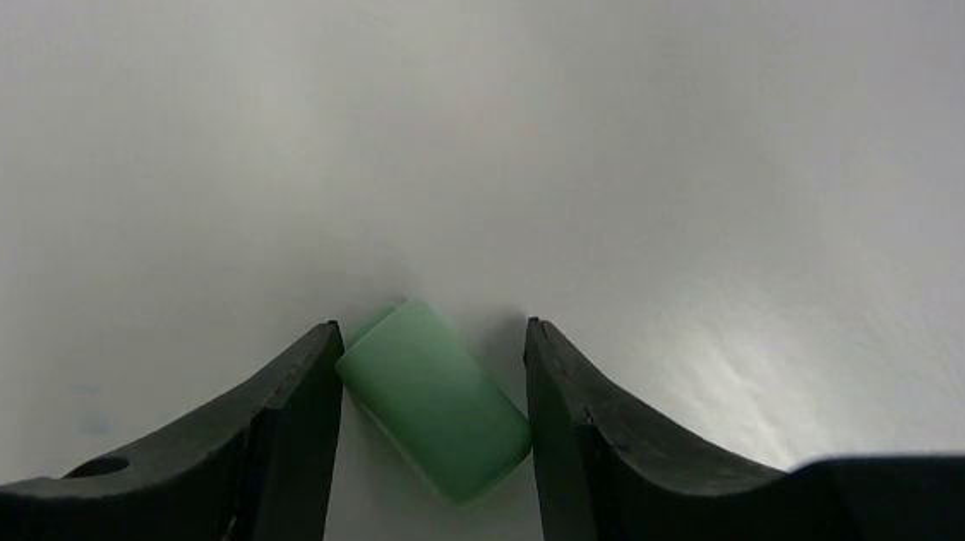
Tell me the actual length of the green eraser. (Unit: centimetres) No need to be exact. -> Roughly 4 cm.
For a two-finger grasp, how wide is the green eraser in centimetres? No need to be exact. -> Roughly 2 cm.
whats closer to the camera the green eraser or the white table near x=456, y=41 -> The green eraser.
